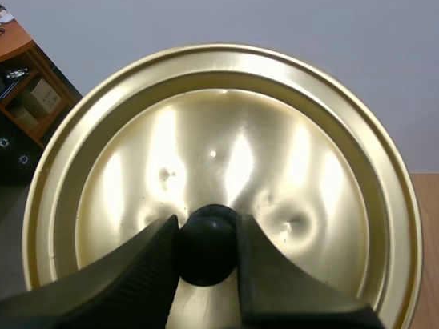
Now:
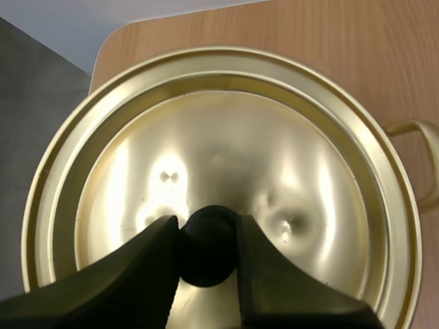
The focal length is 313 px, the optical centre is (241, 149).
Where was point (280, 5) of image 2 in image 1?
hidden
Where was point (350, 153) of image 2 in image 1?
moved
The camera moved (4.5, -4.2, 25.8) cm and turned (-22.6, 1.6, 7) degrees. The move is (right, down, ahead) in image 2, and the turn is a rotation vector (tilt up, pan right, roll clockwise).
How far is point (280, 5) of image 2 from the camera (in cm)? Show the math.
In image 1: hidden, so can't triangulate
Depth: about 33.0 cm
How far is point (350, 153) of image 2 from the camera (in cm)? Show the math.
In image 1: it moved, so can't triangulate
Depth: about 14.6 cm
